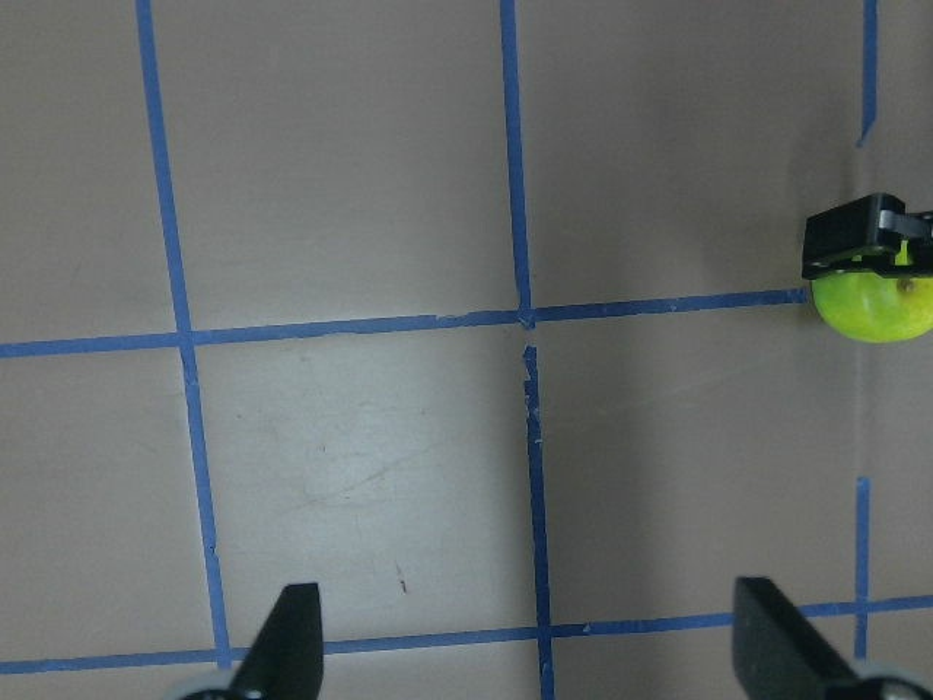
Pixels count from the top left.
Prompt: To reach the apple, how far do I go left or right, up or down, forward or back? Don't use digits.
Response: Twenty-three centimetres to the right, six centimetres up, twenty-seven centimetres forward.

